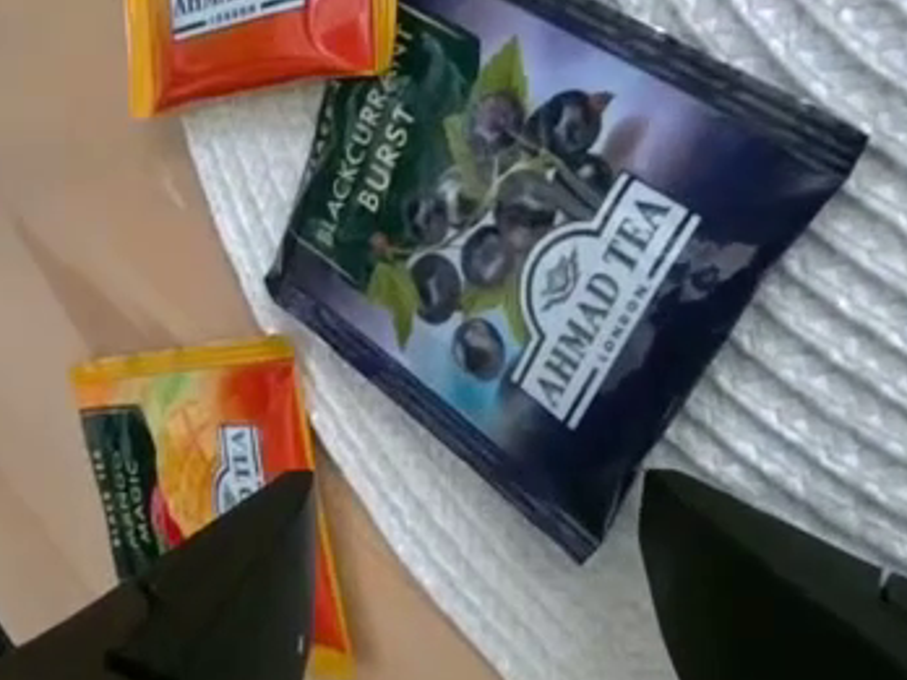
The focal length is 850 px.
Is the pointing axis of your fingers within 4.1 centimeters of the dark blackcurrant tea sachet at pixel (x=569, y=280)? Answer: Yes
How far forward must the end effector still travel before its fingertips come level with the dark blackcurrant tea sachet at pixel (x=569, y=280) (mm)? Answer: 17
